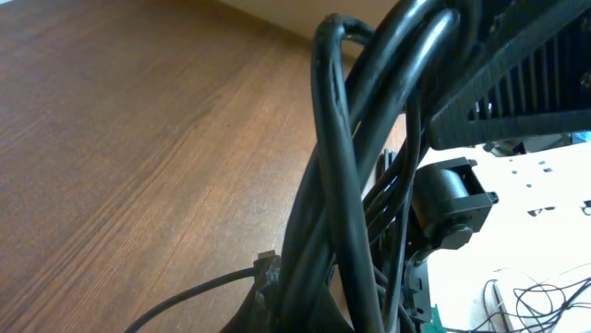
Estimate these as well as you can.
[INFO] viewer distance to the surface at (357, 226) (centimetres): 6.2
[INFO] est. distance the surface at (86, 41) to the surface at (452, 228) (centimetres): 65.9
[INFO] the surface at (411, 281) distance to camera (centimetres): 38.9
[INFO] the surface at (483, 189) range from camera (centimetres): 31.0
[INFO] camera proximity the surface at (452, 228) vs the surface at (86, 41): surface at (452, 228)
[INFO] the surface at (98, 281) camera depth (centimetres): 30.7
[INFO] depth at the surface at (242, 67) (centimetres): 63.4
